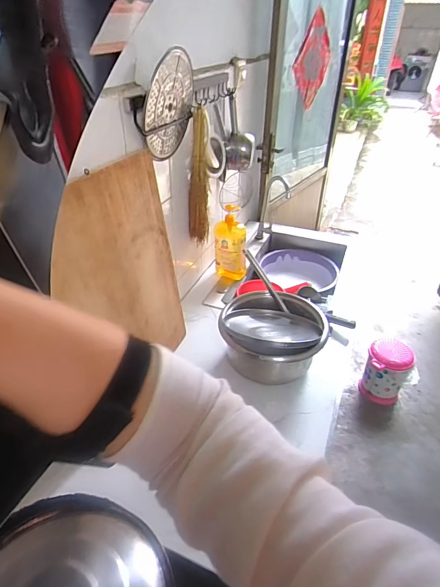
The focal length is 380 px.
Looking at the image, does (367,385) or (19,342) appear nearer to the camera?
(19,342)

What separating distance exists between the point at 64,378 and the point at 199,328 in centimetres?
112.6

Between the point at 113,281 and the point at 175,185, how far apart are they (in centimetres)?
44.7

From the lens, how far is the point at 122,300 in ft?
2.897

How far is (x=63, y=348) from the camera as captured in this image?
0.224m

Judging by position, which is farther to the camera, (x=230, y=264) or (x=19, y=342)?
(x=230, y=264)

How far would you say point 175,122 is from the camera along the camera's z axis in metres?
1.049

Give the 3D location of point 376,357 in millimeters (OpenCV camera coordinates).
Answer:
(869, 354, 2111)

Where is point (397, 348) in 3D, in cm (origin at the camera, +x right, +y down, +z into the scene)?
(92.3, 28.8, 197.7)

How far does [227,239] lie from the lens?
56.57 inches

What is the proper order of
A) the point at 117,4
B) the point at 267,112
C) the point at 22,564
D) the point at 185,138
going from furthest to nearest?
the point at 267,112
the point at 185,138
the point at 22,564
the point at 117,4

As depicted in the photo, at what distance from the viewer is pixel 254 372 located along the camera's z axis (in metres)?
1.063

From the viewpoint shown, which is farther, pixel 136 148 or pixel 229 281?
pixel 229 281

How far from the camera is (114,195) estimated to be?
0.824 meters

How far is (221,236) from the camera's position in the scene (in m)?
1.455

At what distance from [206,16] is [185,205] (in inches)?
25.08

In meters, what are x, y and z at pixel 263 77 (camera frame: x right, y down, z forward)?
(0.198, -0.980, 1.728)

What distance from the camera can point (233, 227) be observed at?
4.732 ft

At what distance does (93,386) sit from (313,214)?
2644mm

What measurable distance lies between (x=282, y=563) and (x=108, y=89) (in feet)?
2.880

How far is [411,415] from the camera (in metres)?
2.075

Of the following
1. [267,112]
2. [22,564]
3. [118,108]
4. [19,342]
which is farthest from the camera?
[267,112]

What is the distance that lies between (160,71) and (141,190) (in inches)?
10.72
